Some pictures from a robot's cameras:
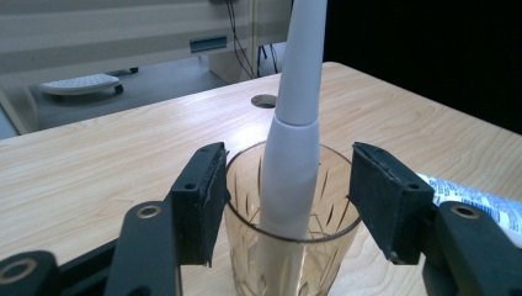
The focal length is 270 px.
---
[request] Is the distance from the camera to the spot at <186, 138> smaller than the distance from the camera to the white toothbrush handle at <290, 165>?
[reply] no
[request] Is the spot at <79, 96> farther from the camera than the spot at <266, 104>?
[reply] yes
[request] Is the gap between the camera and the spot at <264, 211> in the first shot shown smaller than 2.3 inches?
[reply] no
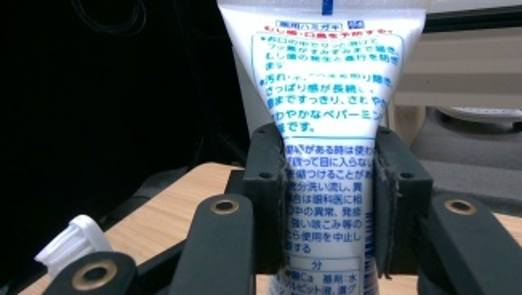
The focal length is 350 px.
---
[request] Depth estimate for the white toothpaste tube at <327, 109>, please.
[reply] approximately 3.4 inches
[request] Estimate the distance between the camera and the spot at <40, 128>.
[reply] approximately 45.9 inches
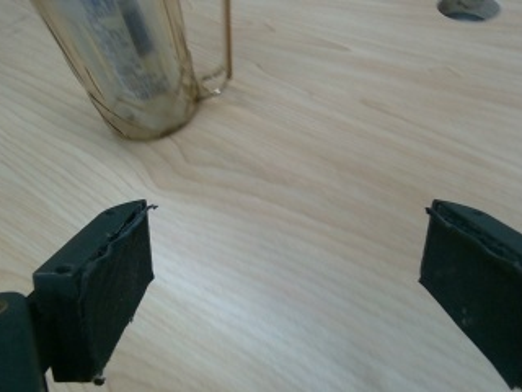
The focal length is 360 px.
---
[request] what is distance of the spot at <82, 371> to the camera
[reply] approximately 2.6 inches
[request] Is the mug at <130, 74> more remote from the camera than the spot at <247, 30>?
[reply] no
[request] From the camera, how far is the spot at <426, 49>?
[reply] approximately 11.0 inches
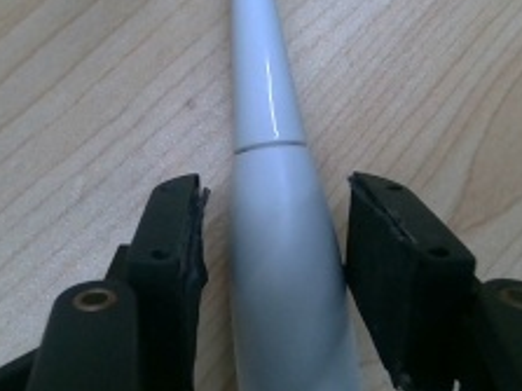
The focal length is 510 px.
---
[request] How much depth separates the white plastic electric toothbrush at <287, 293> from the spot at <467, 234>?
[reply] approximately 1.4 inches
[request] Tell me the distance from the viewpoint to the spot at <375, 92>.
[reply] approximately 5.0 inches
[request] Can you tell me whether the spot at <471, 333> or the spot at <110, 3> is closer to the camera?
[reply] the spot at <471, 333>
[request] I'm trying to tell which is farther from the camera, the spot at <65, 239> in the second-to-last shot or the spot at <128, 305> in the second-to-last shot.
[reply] the spot at <65, 239> in the second-to-last shot
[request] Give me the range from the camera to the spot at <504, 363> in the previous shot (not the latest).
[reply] approximately 2.9 inches
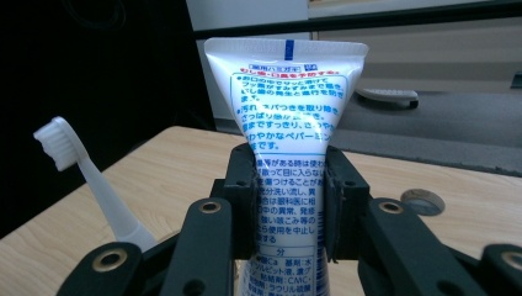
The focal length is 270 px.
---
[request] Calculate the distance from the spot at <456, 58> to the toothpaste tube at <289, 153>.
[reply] approximately 51.4 inches
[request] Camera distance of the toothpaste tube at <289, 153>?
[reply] approximately 3.4 inches
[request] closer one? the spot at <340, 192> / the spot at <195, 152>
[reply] the spot at <340, 192>
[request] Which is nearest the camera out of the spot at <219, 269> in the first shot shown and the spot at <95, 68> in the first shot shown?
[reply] the spot at <219, 269> in the first shot shown
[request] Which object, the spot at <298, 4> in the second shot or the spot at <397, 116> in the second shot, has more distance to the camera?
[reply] the spot at <397, 116> in the second shot
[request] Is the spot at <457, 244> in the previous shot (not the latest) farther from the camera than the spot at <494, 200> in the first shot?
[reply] no
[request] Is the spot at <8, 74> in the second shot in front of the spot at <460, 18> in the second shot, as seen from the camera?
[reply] no
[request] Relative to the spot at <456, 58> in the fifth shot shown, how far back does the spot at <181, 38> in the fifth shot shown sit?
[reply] approximately 12.1 inches
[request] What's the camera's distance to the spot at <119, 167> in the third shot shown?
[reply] approximately 9.1 inches
